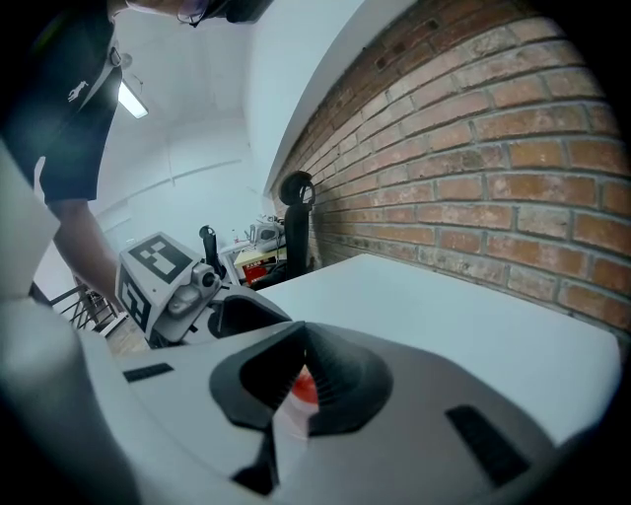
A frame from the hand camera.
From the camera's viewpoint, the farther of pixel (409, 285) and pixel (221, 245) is pixel (221, 245).
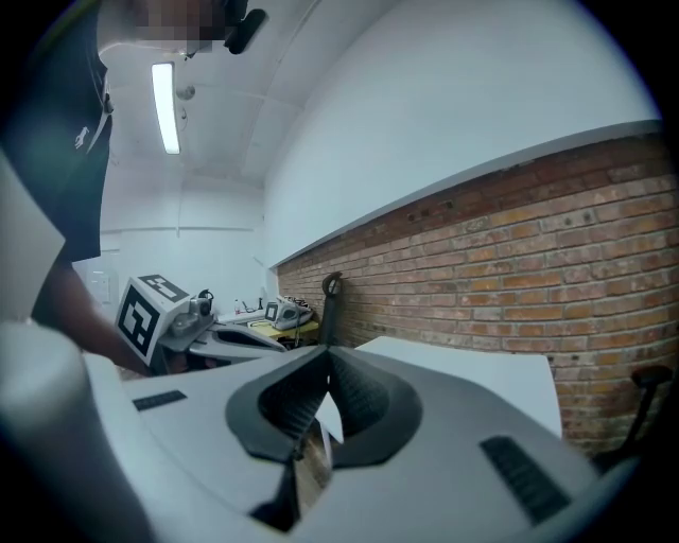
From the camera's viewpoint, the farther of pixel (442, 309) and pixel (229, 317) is pixel (229, 317).
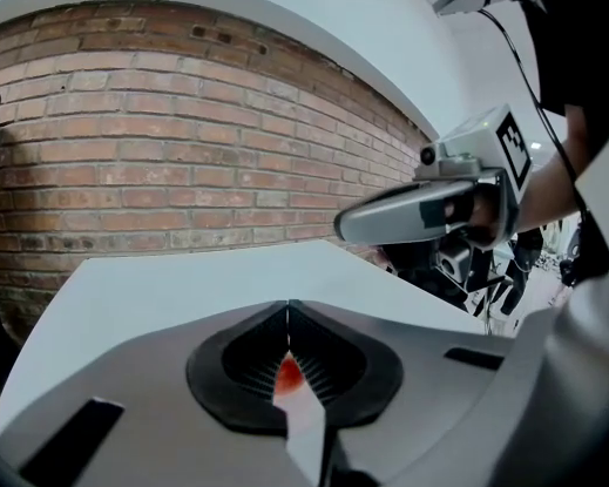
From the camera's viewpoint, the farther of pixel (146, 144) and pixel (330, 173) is pixel (330, 173).
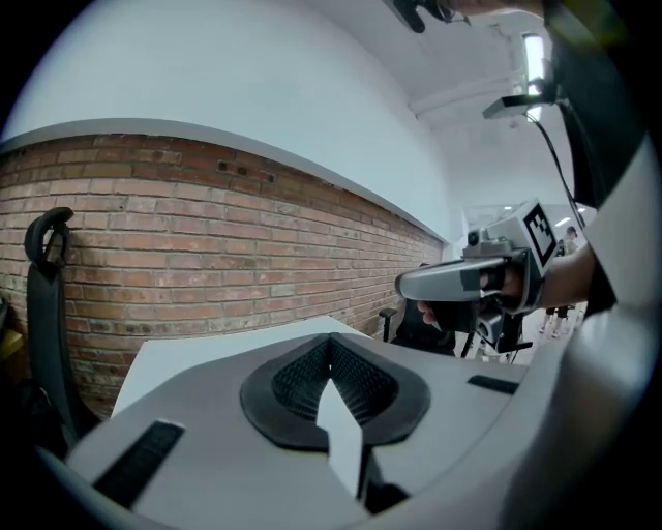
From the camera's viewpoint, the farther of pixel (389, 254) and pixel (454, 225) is pixel (454, 225).
